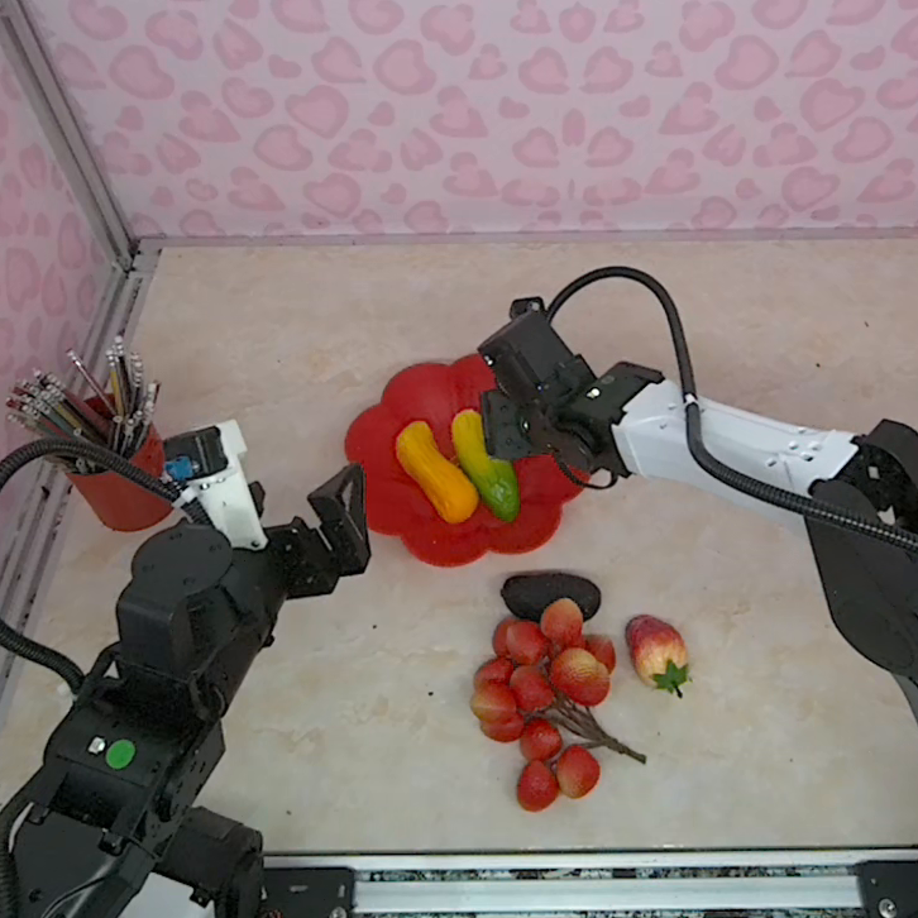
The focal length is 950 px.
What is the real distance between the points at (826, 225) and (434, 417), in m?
0.597
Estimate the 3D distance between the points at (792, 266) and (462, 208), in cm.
43.3
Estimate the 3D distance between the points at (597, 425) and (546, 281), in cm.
50.5
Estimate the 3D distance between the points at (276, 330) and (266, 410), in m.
0.118
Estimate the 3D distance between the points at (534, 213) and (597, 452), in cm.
58.2
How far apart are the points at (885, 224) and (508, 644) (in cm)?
78.4
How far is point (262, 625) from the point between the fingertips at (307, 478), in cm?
15.0
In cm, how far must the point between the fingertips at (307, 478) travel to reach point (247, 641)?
16.8
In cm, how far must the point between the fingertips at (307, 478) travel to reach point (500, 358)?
18.2
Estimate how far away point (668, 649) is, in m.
0.846
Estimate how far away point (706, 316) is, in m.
1.158
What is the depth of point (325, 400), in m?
1.081
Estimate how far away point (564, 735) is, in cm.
82.8
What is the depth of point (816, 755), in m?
0.831
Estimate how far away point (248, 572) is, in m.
0.639
